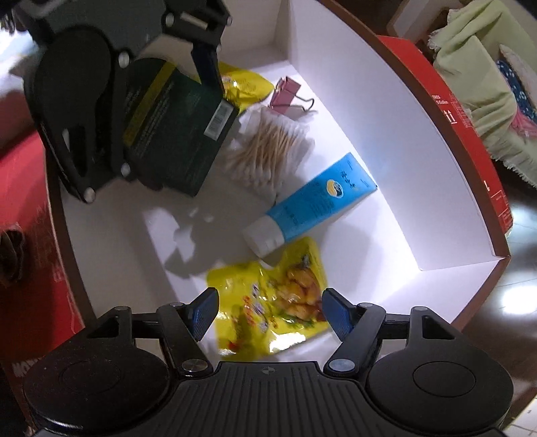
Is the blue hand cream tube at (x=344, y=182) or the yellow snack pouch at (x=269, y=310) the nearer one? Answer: the yellow snack pouch
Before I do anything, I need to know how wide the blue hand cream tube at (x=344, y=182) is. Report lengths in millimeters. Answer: 31mm
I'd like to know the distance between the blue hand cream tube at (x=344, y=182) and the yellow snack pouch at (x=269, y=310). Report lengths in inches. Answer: 5.1in
